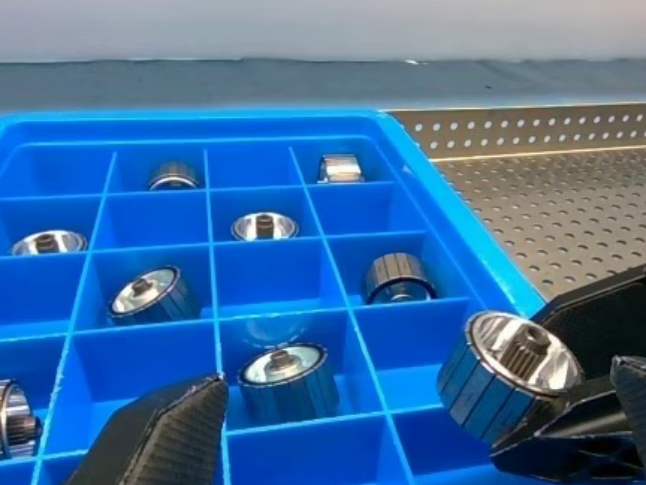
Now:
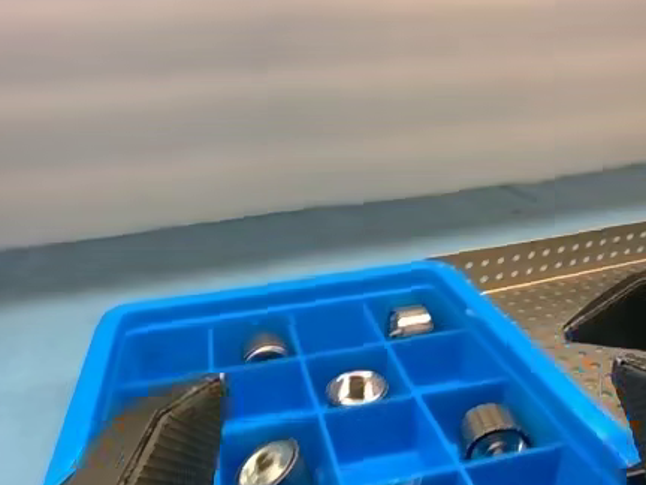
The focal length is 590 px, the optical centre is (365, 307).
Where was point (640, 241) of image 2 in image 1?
[607, 127]
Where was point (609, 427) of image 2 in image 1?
[516, 283]
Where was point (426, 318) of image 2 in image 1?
[356, 168]
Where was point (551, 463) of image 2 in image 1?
[450, 314]
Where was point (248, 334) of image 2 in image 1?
[157, 164]
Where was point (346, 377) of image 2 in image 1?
[254, 218]
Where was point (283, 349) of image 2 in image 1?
[191, 181]
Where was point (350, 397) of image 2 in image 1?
[256, 238]
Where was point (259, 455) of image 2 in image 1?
[138, 281]
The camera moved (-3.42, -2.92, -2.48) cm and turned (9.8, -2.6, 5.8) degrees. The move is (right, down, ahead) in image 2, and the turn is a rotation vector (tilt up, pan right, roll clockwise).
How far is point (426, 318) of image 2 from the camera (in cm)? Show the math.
Match in image 1: (356, 168)
Lens distortion: small
Corrected for the turn = (356, 168) rotated by (-9.8, 2.6, -5.8) degrees = (374, 271)
Shift in x = 374 - 426 = -52 px
Pixels from centre = 374 - 365 = 9 px
Depth = (focal length * move right - pixels from centre * move ahead) / shift = (590 * (-3.42) - 9 * (-2.48)) / (-52) = (-2017.8 - (-22.32)) / (-52) = -1995.48 / (-52) = 38.4 cm
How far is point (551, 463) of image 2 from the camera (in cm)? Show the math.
Match in image 1: (450, 314)
Lens distortion: small
Corrected for the turn = (450, 314) rotated by (-9.8, 2.6, -5.8) degrees = (485, 406)
Shift in x = 485 - 551 = -66 px
Pixels from centre = 485 - 365 = 120 px
Depth = (focal length * move right - pixels from centre * move ahead) / shift = (590 * (-3.42) - 120 * (-2.48)) / (-66) = (-2017.8 - (-297.6)) / (-66) = -1720.2 / (-66) = 26.1 cm
